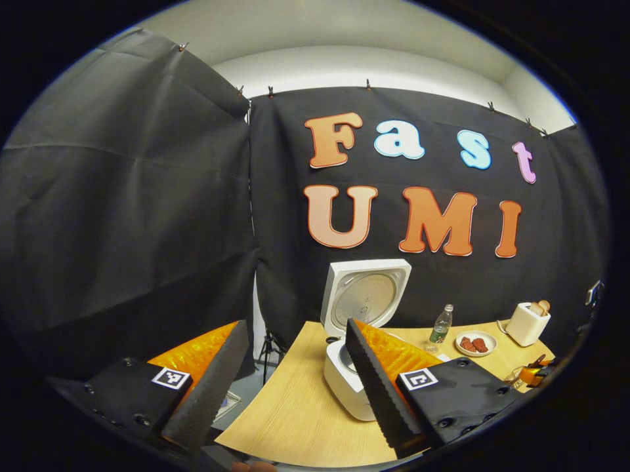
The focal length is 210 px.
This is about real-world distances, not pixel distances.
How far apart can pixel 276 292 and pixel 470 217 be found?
1.059 m

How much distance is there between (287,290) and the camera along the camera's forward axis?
1.090 m

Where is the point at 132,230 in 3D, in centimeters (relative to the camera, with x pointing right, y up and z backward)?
(-44.9, 1.7, -37.3)

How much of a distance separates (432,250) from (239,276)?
2.847ft

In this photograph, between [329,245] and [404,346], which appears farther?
[329,245]

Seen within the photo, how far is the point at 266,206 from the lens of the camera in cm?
101.4

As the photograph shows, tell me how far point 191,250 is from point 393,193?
2.701ft

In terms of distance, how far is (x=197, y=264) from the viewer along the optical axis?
0.628 meters

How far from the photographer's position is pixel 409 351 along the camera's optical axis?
0.301 feet

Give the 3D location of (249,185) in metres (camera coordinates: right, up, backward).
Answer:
(-0.332, 0.296, -1.000)

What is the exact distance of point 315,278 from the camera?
3.284 feet

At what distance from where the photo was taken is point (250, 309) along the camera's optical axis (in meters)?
1.004

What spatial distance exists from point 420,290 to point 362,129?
0.875 meters

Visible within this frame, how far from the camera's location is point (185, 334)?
527mm

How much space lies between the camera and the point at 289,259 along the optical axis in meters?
1.060

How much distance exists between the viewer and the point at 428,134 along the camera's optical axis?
768 millimetres

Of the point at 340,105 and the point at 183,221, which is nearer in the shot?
the point at 183,221

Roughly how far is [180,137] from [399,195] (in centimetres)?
88.1

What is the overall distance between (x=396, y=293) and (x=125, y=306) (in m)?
0.717

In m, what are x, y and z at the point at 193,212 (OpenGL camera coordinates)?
(-0.402, 0.090, -0.612)

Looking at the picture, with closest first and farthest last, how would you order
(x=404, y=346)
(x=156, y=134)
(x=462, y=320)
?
(x=404, y=346) < (x=156, y=134) < (x=462, y=320)

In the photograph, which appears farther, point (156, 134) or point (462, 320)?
point (462, 320)

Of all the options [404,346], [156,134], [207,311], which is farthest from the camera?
[207,311]
